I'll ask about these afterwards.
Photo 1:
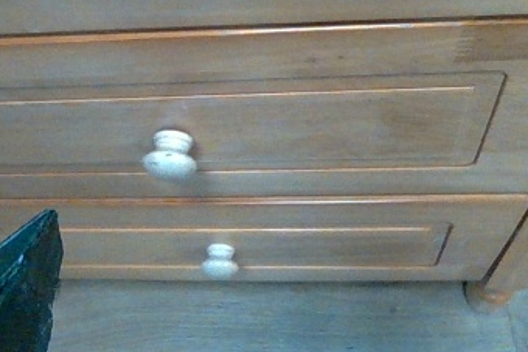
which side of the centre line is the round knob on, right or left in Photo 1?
Left
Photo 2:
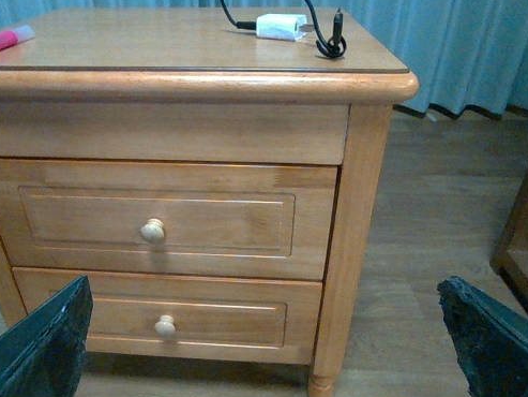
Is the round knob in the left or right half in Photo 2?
Left
